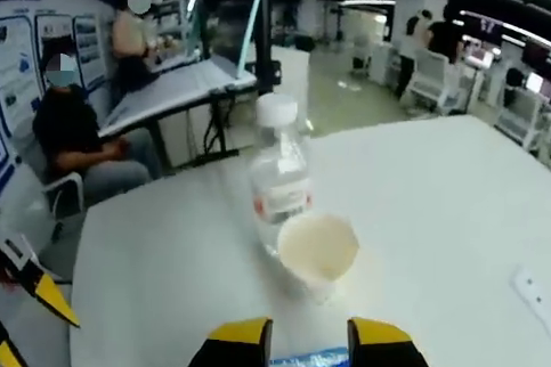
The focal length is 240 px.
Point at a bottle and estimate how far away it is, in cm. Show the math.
Location: (277, 165)
Edges: (250, 178), (307, 170)
Apparent size = sqrt((307 - 250)^2 + (178 - 170)^2) = 58 px
Real size: about 5.0 cm
Depth = focal length * real size / apparent size = 240 * 5.0 / 58 = 20.7 cm
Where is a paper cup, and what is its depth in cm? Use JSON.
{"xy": [318, 247], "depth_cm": 19.3}
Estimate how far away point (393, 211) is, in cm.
33.4
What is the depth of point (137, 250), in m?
0.270
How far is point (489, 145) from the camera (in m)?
0.544
